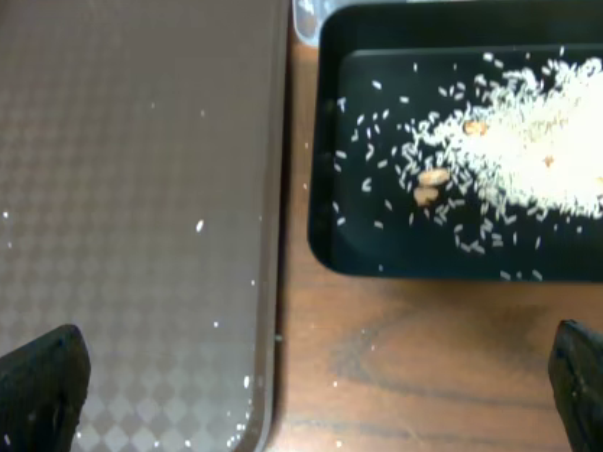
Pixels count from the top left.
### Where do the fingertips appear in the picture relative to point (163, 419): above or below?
Above

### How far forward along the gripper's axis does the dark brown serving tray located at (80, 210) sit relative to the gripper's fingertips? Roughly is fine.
23 cm

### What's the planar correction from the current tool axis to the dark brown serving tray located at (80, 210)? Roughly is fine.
Left 17 cm, down 8 cm

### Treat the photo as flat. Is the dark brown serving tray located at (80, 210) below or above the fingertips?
Above

